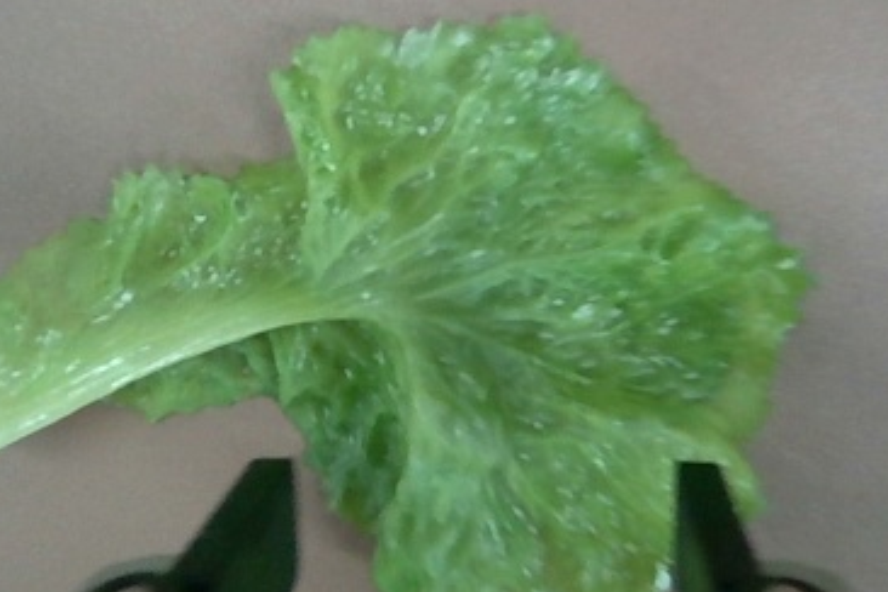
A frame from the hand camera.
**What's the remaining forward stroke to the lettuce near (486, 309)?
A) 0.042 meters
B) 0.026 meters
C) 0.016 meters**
B)

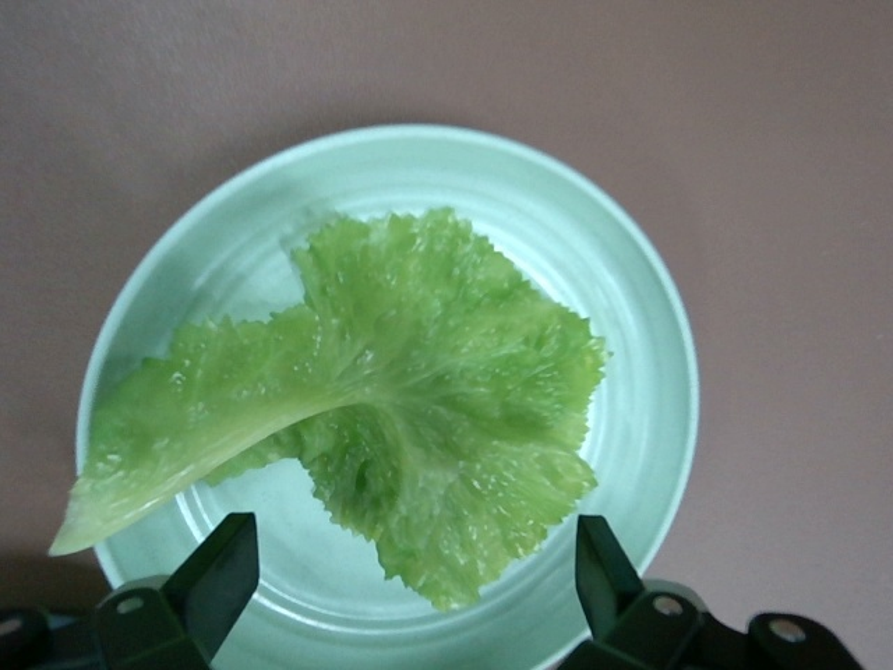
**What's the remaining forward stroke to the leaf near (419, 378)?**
0.005 meters.

